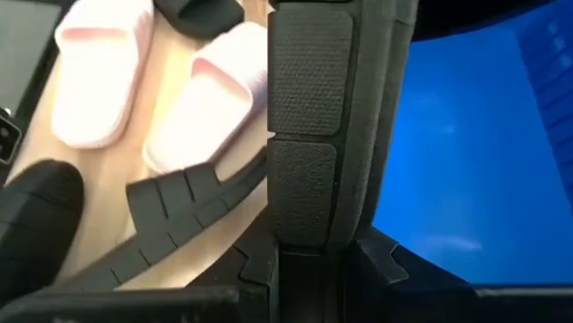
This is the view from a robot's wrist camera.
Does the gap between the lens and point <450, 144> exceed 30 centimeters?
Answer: Yes.
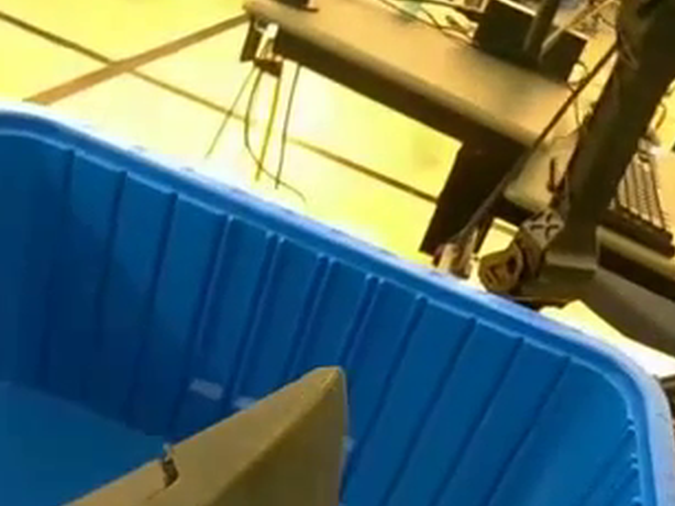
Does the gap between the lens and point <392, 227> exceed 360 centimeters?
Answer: No.
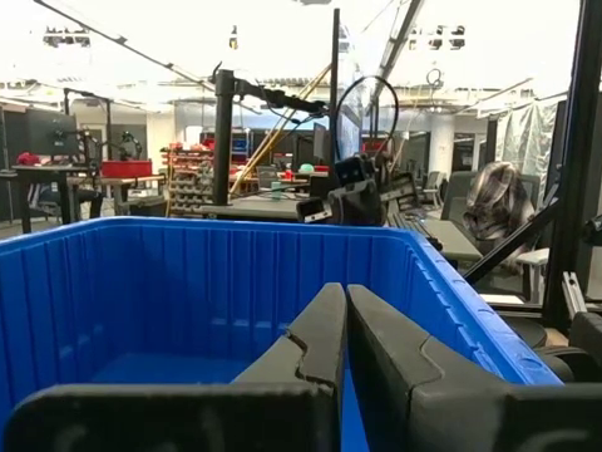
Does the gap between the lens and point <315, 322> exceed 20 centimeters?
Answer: No.
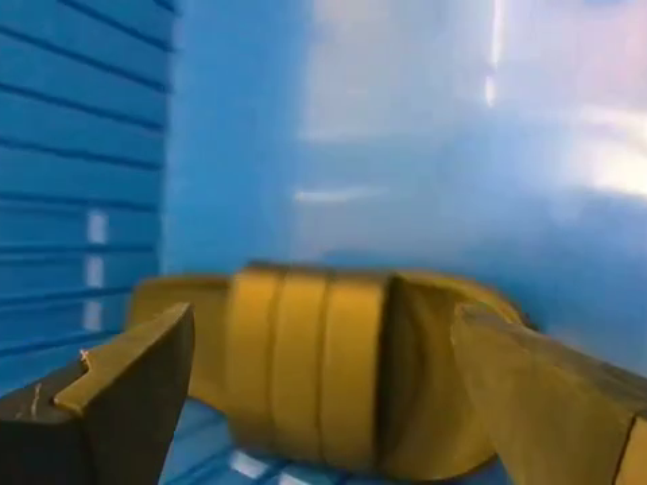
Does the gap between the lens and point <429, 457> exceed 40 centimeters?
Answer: No.
